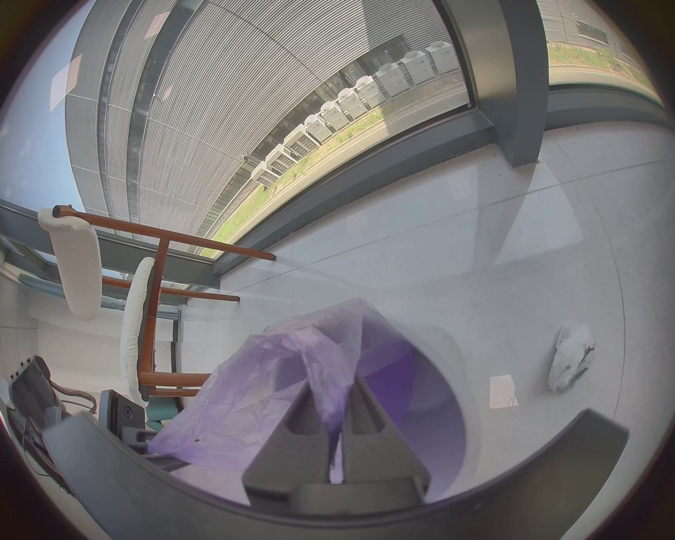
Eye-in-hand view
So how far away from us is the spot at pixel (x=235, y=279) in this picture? Approximately 33.8 in
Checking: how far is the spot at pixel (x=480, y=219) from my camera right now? Approximately 10.7 in
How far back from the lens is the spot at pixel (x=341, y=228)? Approximately 18.6 in
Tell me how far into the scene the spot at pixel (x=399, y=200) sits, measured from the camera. Approximately 15.0 in
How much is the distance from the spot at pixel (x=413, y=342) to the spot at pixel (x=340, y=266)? Approximately 9.6 in
